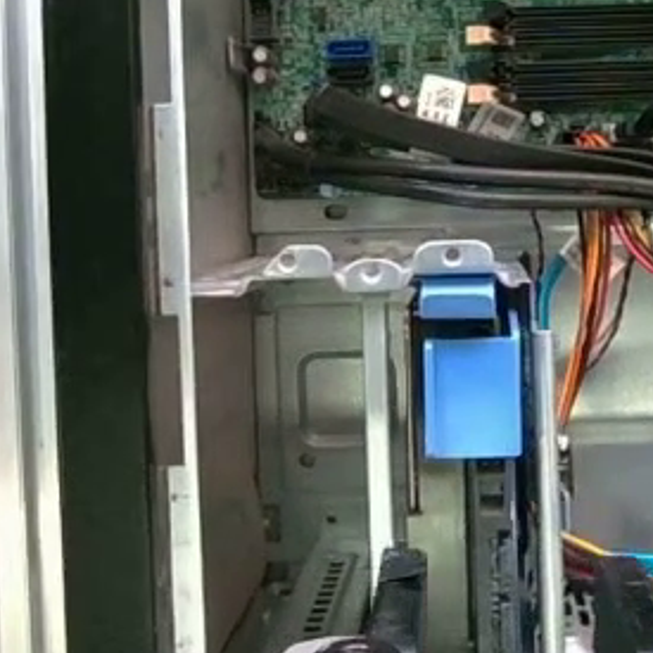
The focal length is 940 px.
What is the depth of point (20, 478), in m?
0.364
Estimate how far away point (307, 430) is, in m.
0.357
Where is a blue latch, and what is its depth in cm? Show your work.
Location: (473, 373)
Endpoints: (466, 275), (476, 458)
Size in the image = sqrt((476 - 466)**2 + (458 - 275)**2) = 183 px
True size ~ 4.0 cm
Depth = focal length * true size / size in the image = 940 * 4.0 / 183 = 20.5 cm
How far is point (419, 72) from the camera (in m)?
0.342
